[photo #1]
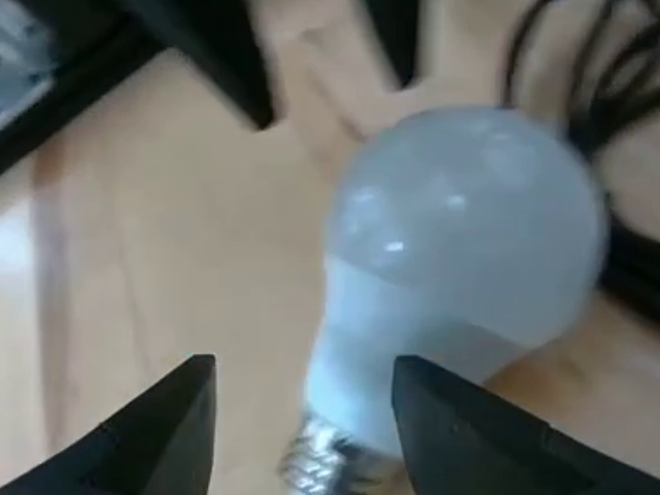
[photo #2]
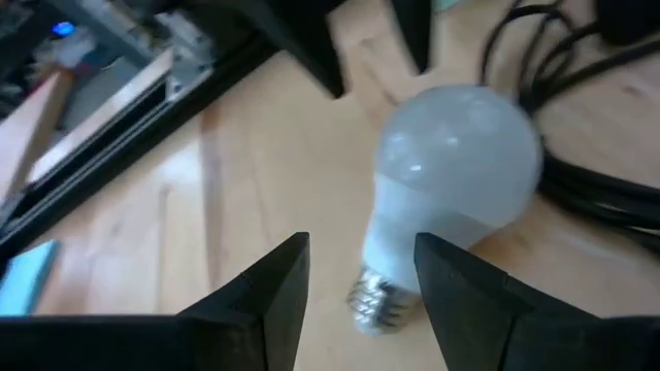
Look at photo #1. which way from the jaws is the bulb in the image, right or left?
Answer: right
